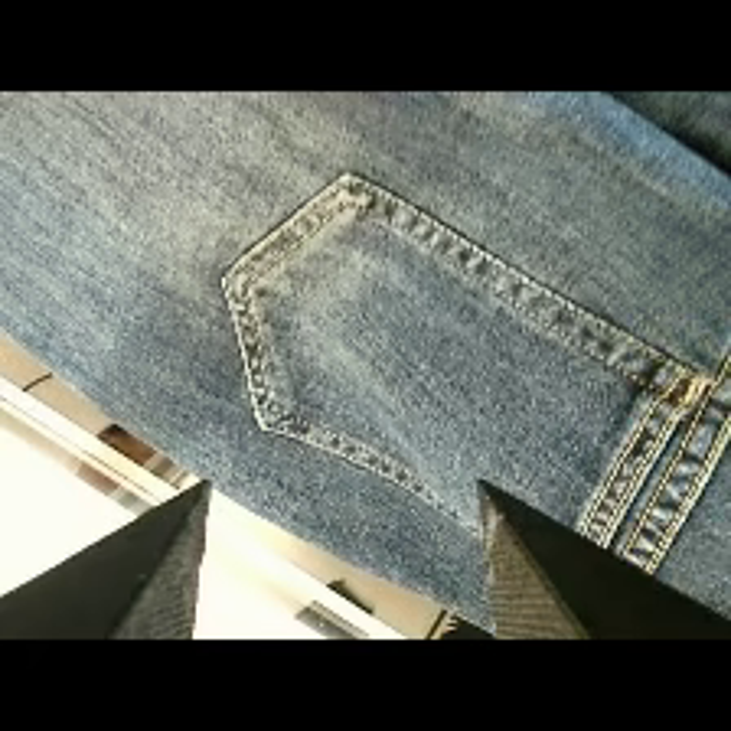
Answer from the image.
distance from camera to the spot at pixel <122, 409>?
The distance from the camera to the spot at pixel <122, 409> is 0.347m.
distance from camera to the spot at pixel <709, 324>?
The distance from the camera to the spot at pixel <709, 324> is 0.233m.
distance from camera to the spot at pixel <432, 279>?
The distance from the camera to the spot at pixel <432, 279> is 0.263m.
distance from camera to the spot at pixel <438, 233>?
The distance from the camera to the spot at pixel <438, 233> is 0.254m.
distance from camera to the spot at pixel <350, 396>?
The distance from the camera to the spot at pixel <350, 396> is 0.300m.
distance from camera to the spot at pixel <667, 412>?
The distance from the camera to the spot at pixel <667, 412> is 0.252m.
